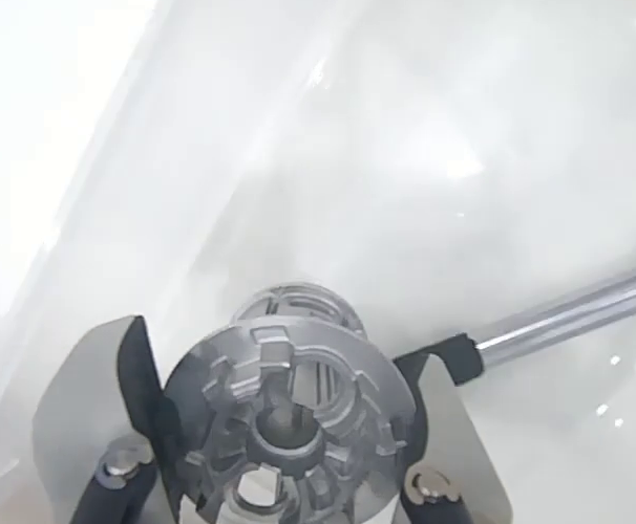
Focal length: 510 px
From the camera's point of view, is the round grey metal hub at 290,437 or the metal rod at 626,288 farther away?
The metal rod
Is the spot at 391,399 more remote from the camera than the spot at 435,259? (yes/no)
No
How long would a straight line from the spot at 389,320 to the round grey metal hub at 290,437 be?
10.3 centimeters
